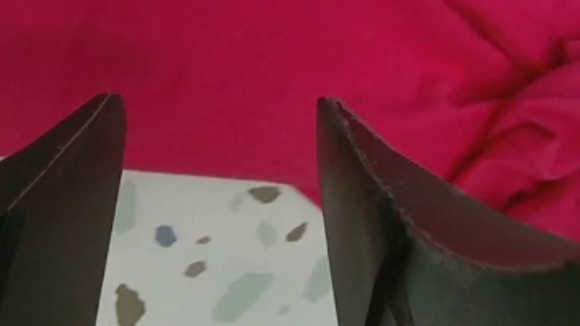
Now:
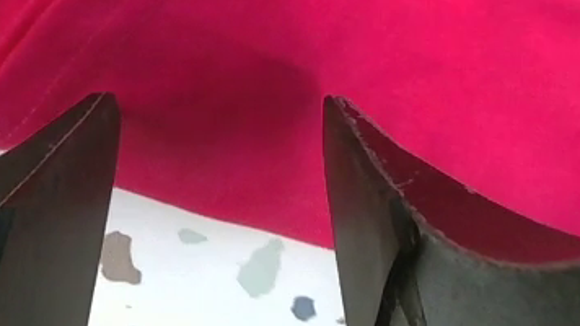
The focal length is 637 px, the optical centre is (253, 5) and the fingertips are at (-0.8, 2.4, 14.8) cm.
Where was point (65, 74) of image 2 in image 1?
out of view
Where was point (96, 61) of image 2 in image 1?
out of view
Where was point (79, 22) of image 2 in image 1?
out of view
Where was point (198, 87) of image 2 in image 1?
[29, 57]
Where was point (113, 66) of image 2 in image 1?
out of view
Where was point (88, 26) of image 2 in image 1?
out of view
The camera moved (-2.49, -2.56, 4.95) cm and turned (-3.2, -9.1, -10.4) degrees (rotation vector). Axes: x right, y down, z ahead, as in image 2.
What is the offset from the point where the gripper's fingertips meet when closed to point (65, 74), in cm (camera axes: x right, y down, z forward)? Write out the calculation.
Match in image 1: out of view, so can't triangulate
Depth ≈ 14.8 cm
Right of the camera = (x - centre x) · depth / focal length = (65 - 253) · 14.8 / 637 = -4.4 cm
Down from the camera = (y - centre y) · depth / focal length = (74 - 5) · 14.8 / 637 = 1.6 cm
From the fingertips = (right, down, depth) - fingertips = (-4.4, 1.6, 14.8) - (-0.8, 2.4, 14.8) = (-3.6, -0.8, 0.0) cm
Would closing now pinch that exact spot? maybe
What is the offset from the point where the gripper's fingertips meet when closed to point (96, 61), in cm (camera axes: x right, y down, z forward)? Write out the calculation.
Match in image 1: out of view, so can't triangulate
Depth ≈ 15.0 cm
Right of the camera = (x - centre x) · depth / focal length = (96 - 253) · 15.0 / 637 = -3.7 cm
Down from the camera = (y - centre y) · depth / focal length = (61 - 5) · 15.0 / 637 = 1.3 cm
From the fingertips = (right, down, depth) - fingertips = (-3.7, 1.3, 15.0) - (-0.8, 2.4, 14.8) = (-2.9, -1.1, 0.2) cm
Would closing now pinch that exact spot? maybe
